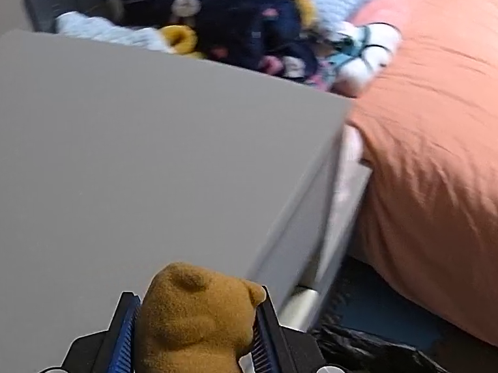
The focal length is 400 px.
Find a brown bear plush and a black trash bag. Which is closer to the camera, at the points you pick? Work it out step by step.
Brown bear plush: at (195, 318), depth ~ 9.4 cm
Black trash bag: at (401, 372), depth ~ 65.4 cm
Depths: 9.4 < 65.4
Closer to the camera: brown bear plush
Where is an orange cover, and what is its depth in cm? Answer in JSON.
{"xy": [467, 166], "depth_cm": 59.6}
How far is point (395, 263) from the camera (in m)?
0.77
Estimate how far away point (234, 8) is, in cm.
49.3
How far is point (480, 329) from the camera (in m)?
0.73
